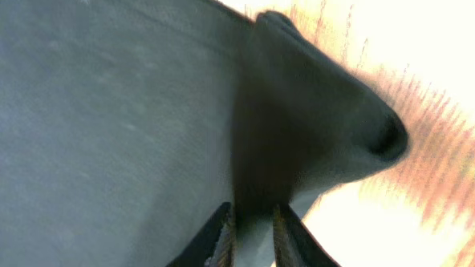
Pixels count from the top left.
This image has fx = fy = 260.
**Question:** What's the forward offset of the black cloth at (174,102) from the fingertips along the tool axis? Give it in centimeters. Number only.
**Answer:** 5.5

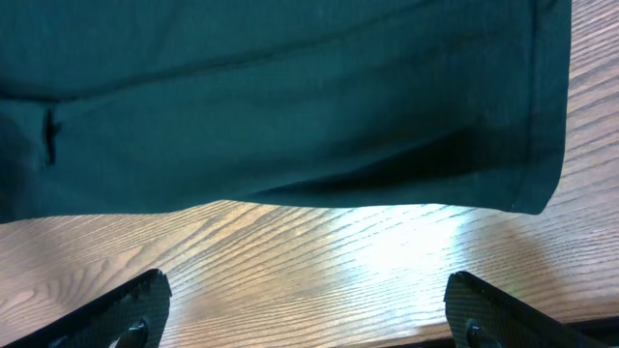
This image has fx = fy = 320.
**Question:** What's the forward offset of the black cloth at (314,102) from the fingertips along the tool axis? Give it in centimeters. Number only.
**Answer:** 16.8

